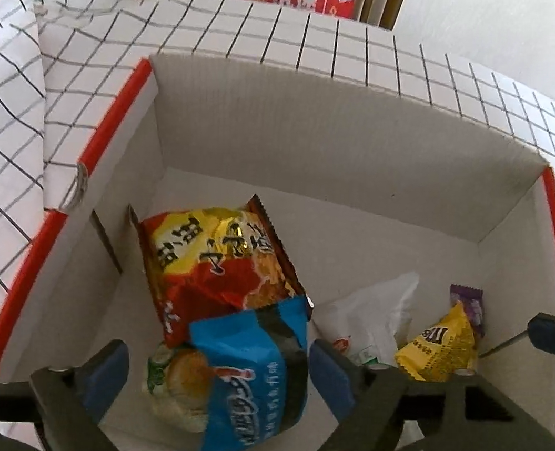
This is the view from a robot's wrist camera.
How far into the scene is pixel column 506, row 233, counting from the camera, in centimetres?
26.0 centimetres.
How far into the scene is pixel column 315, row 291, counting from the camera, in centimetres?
26.3 centimetres.
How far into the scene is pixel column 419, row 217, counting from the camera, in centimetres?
29.3 centimetres.
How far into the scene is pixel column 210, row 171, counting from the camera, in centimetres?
29.6 centimetres.
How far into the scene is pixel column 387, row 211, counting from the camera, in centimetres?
29.6 centimetres.
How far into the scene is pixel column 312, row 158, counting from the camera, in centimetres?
27.0 centimetres.
